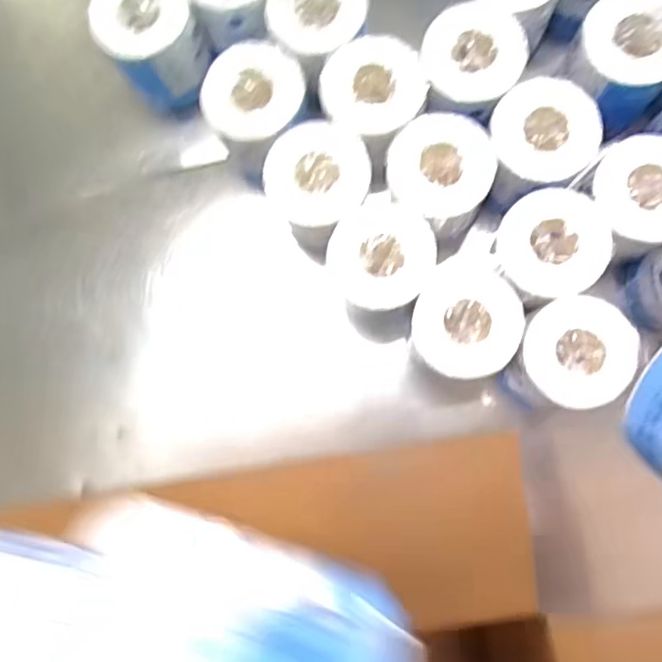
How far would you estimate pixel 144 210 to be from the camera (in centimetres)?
71.9

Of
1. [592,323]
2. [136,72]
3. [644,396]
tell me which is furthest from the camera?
[136,72]

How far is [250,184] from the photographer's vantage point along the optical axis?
67.8 centimetres

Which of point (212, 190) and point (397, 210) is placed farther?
point (212, 190)

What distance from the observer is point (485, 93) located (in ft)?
1.913

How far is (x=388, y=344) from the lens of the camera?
2.312 ft

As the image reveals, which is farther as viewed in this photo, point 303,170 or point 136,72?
point 136,72

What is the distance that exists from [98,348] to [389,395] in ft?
1.080

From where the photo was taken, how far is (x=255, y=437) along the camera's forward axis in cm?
71.2

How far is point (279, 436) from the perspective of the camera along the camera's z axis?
0.707 metres

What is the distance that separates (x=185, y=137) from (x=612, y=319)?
0.501 m

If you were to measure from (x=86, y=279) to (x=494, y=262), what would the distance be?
0.435 metres

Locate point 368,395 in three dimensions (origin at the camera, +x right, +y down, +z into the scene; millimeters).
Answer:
(42, 73, 704)

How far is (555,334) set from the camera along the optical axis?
1.811 feet

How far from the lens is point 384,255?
56.2 cm

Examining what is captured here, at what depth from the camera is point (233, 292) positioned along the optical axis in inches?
27.62

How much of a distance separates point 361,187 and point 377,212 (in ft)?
0.098

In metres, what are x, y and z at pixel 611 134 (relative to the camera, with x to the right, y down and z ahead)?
(0.295, -0.206, 0.650)

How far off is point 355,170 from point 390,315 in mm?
185

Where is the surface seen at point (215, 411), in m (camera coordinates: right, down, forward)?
(-0.133, 0.093, 0.710)

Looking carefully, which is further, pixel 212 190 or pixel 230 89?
pixel 212 190

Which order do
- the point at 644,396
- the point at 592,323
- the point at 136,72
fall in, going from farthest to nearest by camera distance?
the point at 136,72
the point at 592,323
the point at 644,396

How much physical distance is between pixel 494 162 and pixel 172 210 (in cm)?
35.3
